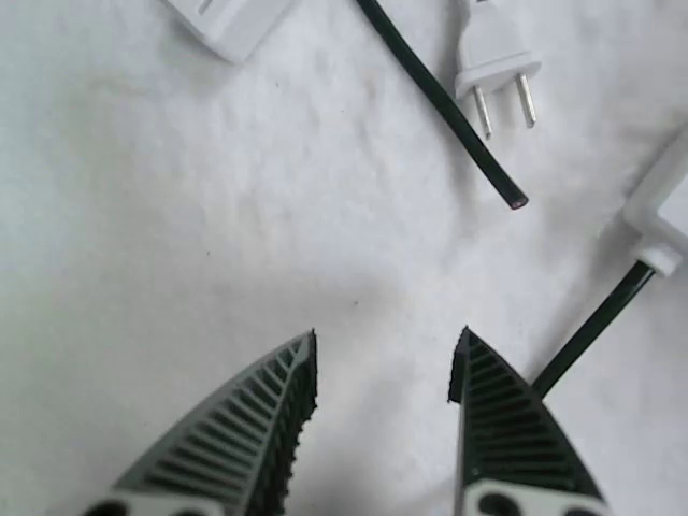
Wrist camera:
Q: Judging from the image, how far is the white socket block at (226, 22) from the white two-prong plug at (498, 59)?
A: About 76 millimetres
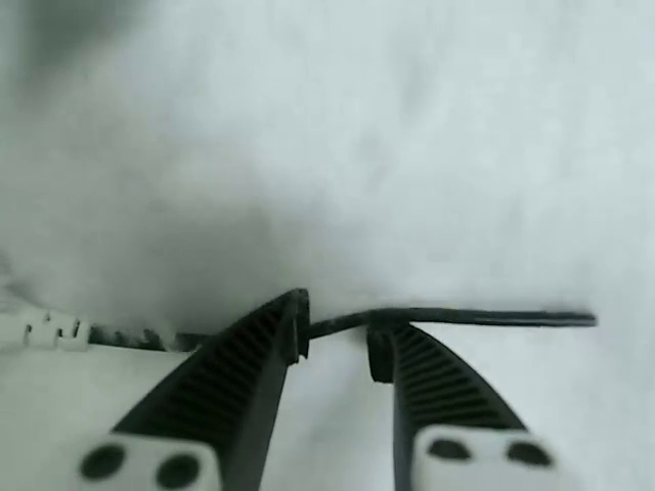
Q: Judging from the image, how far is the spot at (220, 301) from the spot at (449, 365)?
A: About 69 millimetres
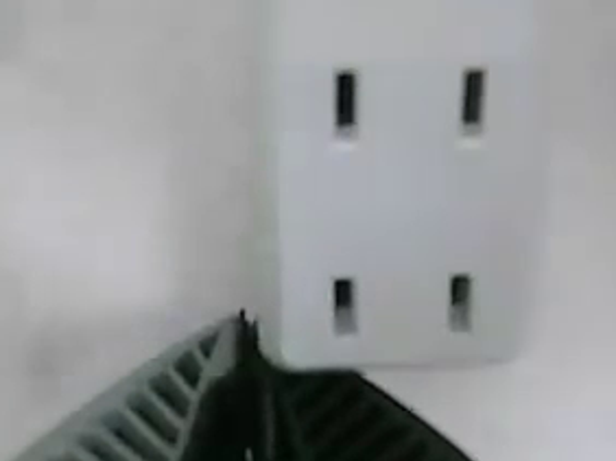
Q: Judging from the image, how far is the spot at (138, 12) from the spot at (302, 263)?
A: About 34 millimetres
